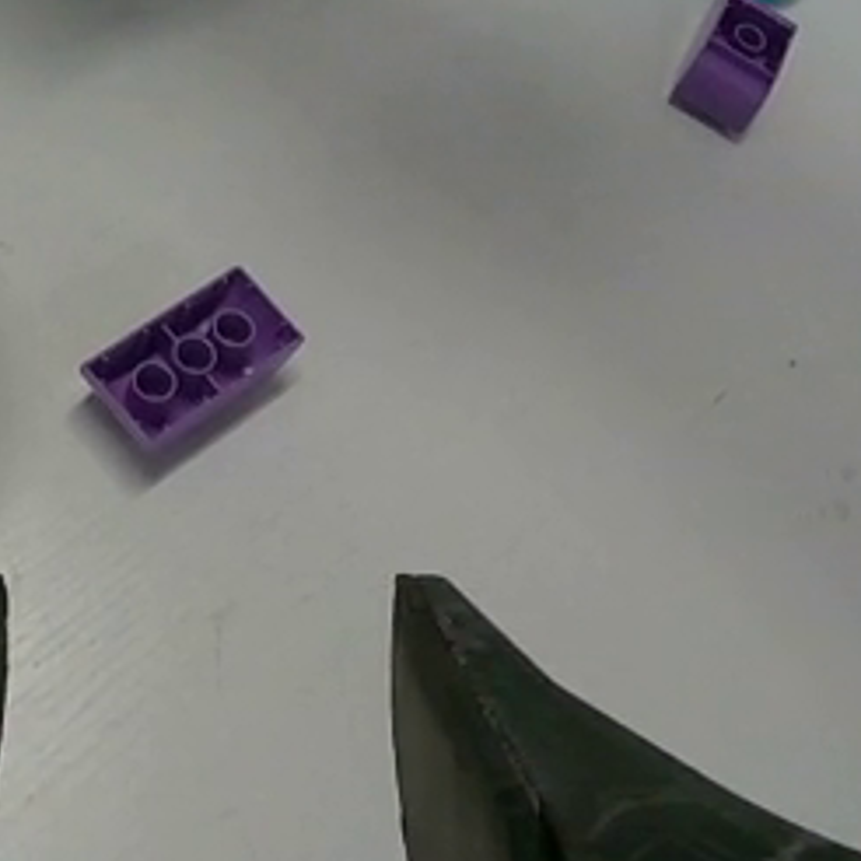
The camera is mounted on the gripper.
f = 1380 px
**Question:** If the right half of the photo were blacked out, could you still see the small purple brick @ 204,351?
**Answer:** Yes.

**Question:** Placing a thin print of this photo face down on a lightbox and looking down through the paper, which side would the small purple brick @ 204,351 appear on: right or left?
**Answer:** Right.

